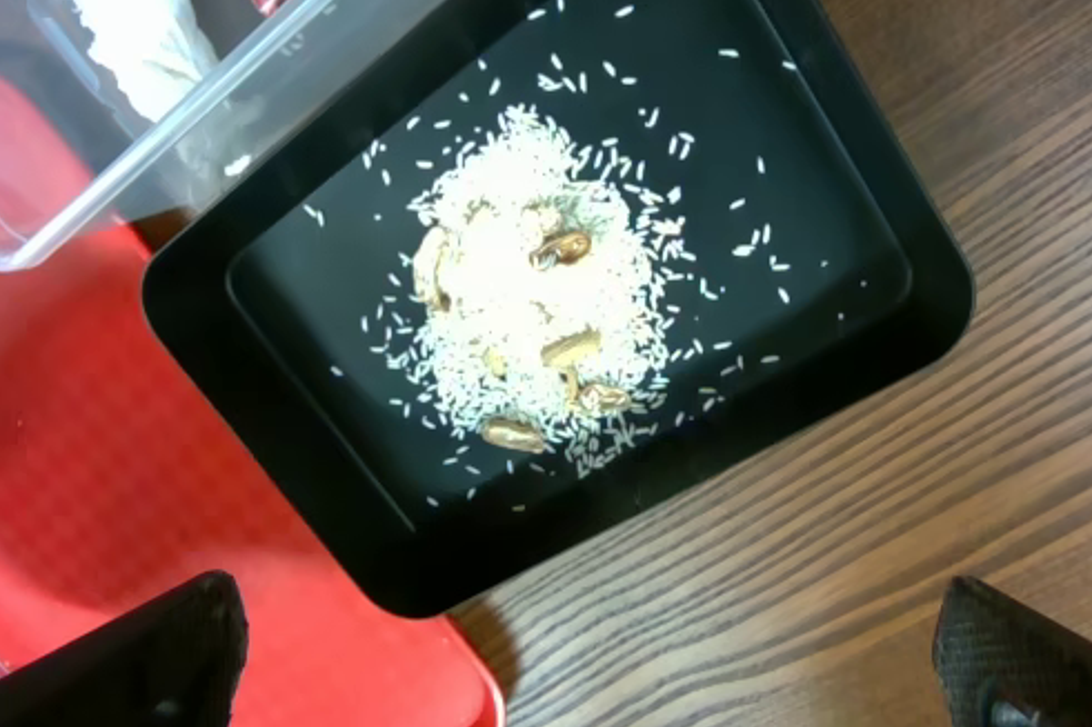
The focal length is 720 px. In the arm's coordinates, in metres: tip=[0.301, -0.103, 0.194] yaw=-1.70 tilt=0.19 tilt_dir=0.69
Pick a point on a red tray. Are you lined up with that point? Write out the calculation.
Red tray: pixel (78, 490)
Spot straight below the gripper: (664, 285)
Offset right in the image ≈ -0.298 m
Offset up in the image ≈ -0.120 m
Image right, in the arm's axes = (cos(yaw), sin(yaw)) = (cos(-1.70), sin(-1.70)) = (-0.129, -0.992)
Image up, in the arm's axes = (-sin(yaw), cos(yaw)) = (0.992, -0.129)
Move = offset right * image right + offset up * image up = -0.298 * (-0.129, -0.992) + (-0.120) * (0.992, -0.129) = (-0.081, 0.311) m
Target = tip + move = (0.301, -0.103) + (-0.081, 0.311) = (0.220, 0.208) m
Length of the move = sqrt((-0.081)^2 + 0.311^2) = 0.321 m
Lined up (within 0.02 m)? 0.321 >= 0.02, so no
